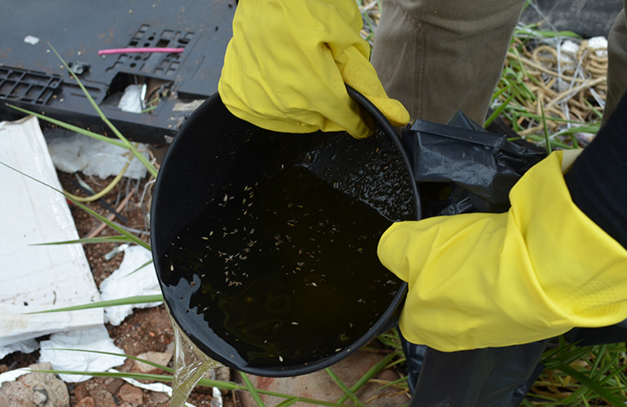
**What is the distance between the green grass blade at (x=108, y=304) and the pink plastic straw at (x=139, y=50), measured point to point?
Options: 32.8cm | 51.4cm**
32.8cm

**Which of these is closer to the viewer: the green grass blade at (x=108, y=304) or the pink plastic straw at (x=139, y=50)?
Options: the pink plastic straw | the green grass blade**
the green grass blade

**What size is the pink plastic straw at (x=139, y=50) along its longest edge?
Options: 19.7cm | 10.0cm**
10.0cm

